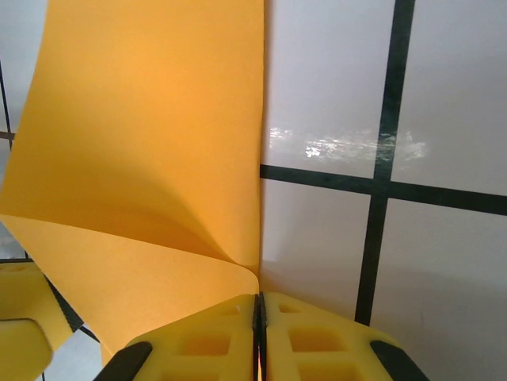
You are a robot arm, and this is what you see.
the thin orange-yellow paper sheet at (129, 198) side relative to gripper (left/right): left
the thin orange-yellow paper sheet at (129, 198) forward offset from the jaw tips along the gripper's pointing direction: 42 mm
